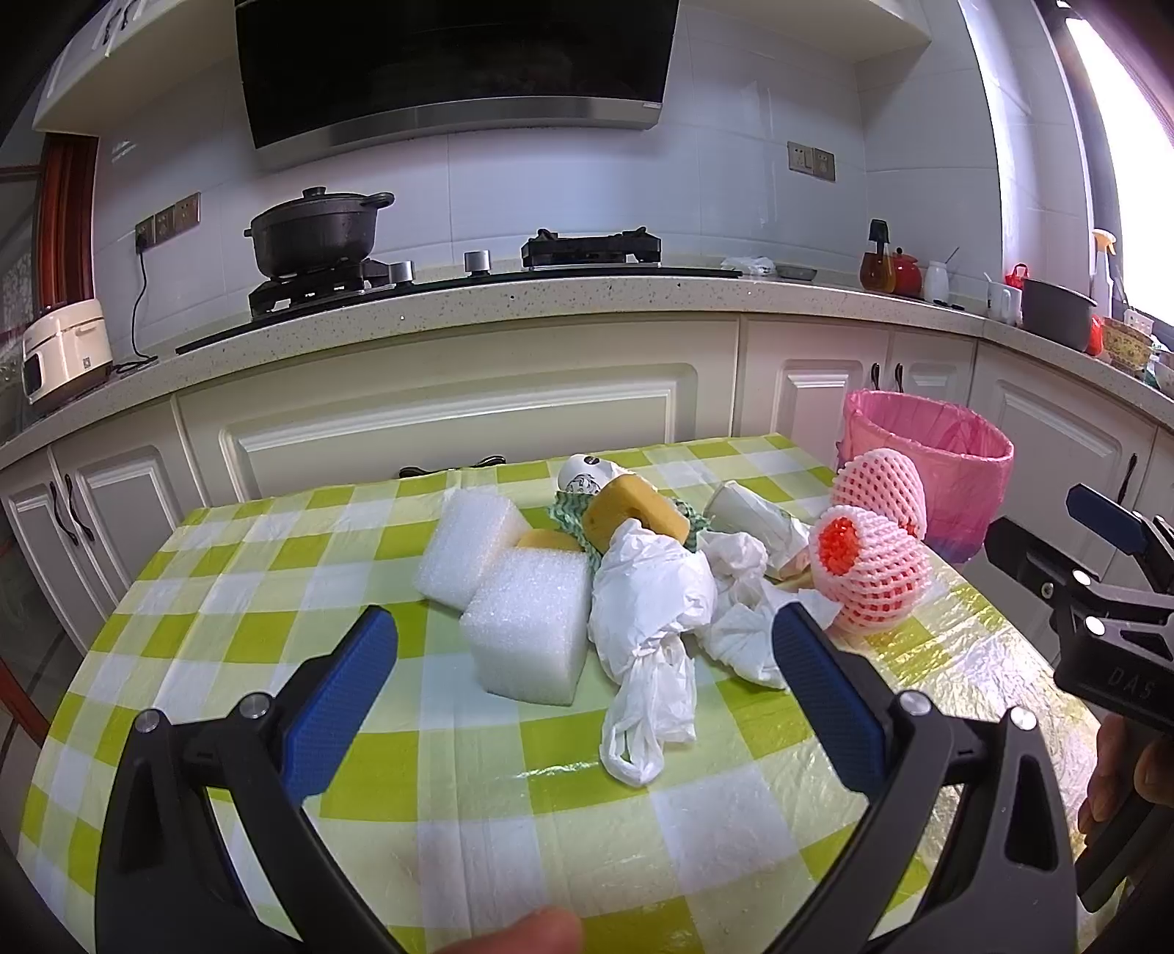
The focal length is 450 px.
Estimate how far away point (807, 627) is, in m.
0.09
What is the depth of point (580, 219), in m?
0.92
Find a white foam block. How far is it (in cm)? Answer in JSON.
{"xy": [523, 624], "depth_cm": 21.3}
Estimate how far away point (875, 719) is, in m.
0.06
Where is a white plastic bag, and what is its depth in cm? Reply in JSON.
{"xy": [654, 591], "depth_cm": 22.9}
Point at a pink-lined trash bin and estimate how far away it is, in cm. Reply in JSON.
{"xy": [963, 459], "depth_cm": 32.8}
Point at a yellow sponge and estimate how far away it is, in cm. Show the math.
Position in the image: (629, 494)
Edge pixels: (583, 516), (674, 506)
Size in the image = sqrt((674 - 583)^2 + (516 - 506)^2) = 92 px
True size: about 6.3 cm
Distance = focal length * true size / size in the image = 450 * 6.3 / 92 = 30.8 cm
